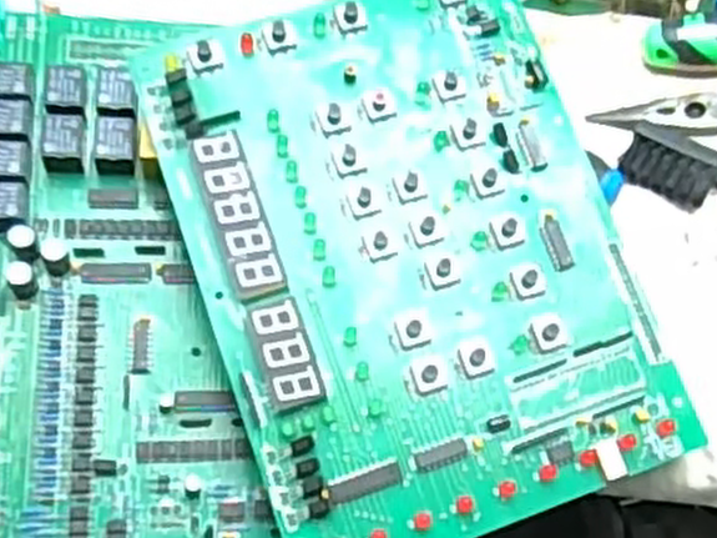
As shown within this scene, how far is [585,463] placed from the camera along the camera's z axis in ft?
1.17

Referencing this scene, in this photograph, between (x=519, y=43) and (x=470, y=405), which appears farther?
(x=519, y=43)

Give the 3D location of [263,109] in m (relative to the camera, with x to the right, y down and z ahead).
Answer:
(-0.036, -0.062, 0.387)

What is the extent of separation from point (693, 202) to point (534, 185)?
0.07m

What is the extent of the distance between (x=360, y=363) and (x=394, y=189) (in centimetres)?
7.0

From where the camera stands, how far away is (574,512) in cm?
89.0

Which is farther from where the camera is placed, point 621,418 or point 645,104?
point 645,104

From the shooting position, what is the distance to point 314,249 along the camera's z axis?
375 millimetres

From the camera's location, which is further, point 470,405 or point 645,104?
point 645,104

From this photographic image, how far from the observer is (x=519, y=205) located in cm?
38.4

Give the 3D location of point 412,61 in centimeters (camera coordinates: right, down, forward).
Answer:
(2.2, -8.3, 39.9)

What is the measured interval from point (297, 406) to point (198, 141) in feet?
0.35

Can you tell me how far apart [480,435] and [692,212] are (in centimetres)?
13.5

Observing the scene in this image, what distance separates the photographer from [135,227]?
412 mm

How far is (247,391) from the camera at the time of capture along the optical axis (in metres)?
0.36

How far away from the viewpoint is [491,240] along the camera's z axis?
379 mm

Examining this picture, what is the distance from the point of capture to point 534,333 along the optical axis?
369 mm

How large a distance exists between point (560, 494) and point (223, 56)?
0.21 metres

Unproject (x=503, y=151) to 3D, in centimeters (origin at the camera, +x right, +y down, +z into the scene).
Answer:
(5.8, -4.6, 38.9)

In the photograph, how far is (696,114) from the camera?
419 millimetres

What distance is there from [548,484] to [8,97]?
0.850ft
